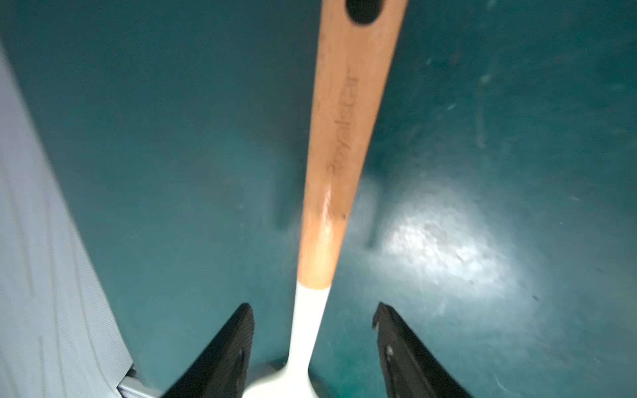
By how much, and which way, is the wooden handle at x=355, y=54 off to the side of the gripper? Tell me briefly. For the wooden handle at x=355, y=54: 1.0cm right.
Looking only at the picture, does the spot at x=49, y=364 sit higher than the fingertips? No.
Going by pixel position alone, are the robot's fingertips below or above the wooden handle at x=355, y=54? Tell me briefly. In the image, the robot's fingertips are below the wooden handle at x=355, y=54.
